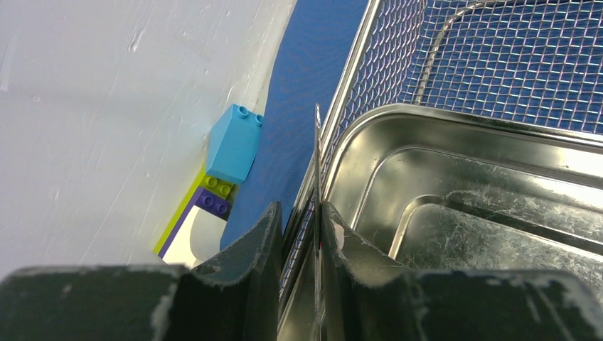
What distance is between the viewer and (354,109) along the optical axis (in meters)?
0.170

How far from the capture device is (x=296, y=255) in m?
0.146

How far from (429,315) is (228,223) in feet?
0.768

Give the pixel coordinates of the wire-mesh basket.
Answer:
(498, 57)

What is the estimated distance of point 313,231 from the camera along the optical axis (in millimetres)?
147

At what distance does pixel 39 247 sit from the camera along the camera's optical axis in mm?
186

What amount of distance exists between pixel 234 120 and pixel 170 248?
0.110 metres

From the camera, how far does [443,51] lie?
0.658 feet

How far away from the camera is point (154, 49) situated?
0.213 metres

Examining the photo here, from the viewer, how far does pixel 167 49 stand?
22.0cm

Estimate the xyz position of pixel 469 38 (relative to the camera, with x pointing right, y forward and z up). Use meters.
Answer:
(0.103, 0.193, 0.085)

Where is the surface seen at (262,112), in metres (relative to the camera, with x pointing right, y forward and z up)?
(-0.040, 0.283, 0.054)

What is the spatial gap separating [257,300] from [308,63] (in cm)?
20.5

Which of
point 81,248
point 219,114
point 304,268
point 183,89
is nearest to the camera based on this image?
point 304,268

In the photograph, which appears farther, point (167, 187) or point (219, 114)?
point (219, 114)

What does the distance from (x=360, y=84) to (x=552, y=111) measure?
0.108 metres

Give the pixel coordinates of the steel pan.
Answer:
(455, 199)

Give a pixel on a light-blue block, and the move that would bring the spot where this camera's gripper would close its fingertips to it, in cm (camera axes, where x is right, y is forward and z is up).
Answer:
(233, 145), offset (-5.5, 9.1, 3.9)

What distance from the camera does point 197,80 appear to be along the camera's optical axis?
0.244m

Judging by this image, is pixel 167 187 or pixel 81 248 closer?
pixel 81 248
